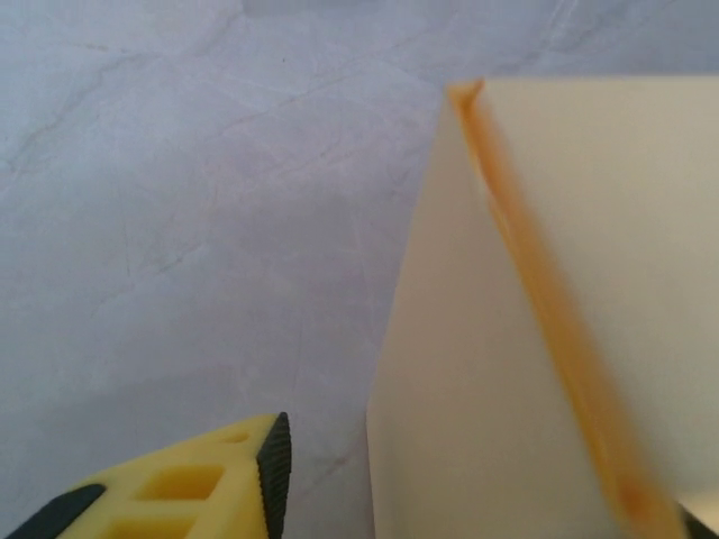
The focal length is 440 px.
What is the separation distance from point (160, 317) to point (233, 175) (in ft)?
0.188

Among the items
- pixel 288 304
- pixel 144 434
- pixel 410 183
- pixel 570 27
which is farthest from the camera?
pixel 570 27

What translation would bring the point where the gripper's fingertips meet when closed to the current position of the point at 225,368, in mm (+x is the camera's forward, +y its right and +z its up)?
(35, -38, 7)

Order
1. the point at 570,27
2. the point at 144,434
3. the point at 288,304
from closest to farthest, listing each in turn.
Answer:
1. the point at 144,434
2. the point at 288,304
3. the point at 570,27

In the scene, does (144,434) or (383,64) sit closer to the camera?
(144,434)

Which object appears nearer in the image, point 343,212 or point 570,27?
point 343,212

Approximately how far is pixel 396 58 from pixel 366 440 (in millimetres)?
161

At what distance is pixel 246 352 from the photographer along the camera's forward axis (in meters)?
0.130

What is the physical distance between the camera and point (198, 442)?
0.075 metres

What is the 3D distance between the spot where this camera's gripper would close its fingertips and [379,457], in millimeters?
18

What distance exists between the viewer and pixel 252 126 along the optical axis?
0.171m

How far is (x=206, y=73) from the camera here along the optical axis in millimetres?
184

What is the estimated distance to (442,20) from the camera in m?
0.211

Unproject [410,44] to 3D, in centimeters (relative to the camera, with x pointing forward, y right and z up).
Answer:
(20.1, 2.6, 10.4)

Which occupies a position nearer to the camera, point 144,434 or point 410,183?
point 144,434

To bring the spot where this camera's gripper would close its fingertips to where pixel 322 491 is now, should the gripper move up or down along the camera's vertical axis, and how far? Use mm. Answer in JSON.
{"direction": "down", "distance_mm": 22}

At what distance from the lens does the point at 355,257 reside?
148 mm

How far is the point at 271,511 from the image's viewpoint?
80 millimetres

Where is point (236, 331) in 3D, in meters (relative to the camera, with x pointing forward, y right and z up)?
(0.133, -0.035, -0.018)

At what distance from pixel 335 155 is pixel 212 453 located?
122 mm

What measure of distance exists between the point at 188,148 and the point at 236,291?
63 millimetres

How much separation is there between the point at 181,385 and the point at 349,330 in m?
0.051

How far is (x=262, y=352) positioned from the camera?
13.1cm

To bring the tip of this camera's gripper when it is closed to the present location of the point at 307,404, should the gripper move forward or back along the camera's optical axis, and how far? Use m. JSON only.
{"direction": "forward", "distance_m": 0.032}

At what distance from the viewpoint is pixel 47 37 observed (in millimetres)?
187

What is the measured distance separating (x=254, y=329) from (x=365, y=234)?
0.162 feet

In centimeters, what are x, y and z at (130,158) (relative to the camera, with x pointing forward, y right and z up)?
(16.0, -8.1, 4.1)
